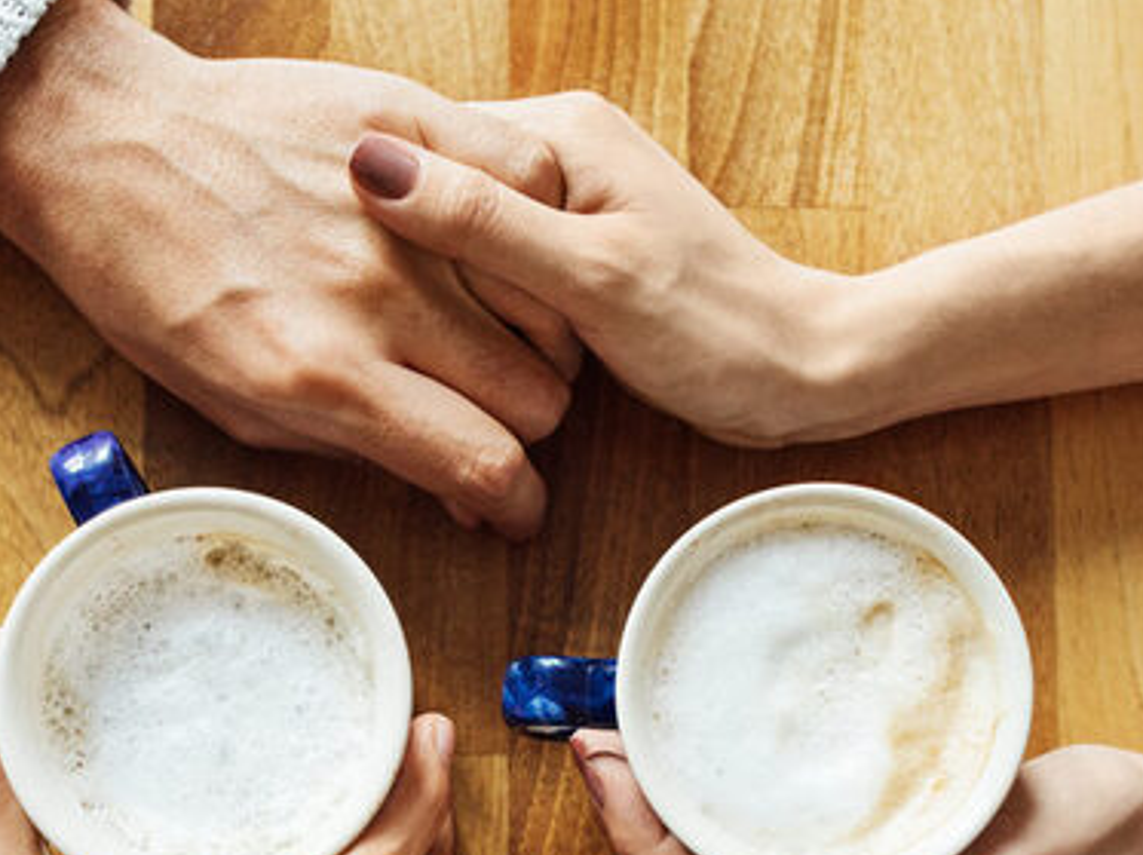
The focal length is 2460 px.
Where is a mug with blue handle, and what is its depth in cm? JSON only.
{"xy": [638, 687], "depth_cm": 54.4}
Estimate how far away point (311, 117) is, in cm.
57.6
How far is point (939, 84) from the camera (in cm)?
60.9
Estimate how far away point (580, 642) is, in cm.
60.6
